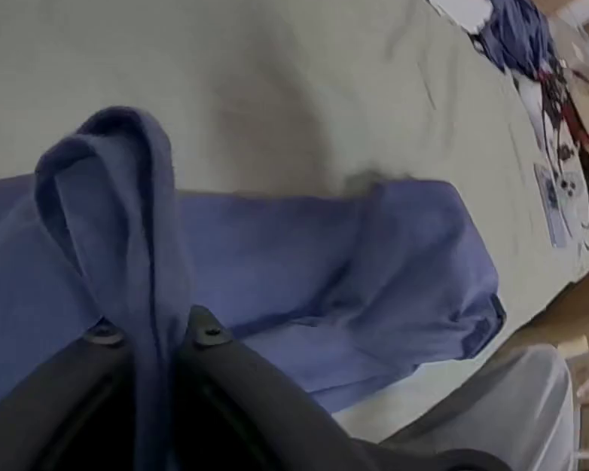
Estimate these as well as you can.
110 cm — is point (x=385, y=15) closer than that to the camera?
Yes.
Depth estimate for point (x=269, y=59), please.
The depth is 35.7 cm.
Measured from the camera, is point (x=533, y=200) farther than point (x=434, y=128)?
Yes.
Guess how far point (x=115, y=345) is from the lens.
Roughly 8.7 cm.
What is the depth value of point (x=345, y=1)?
It's 46.5 cm away.
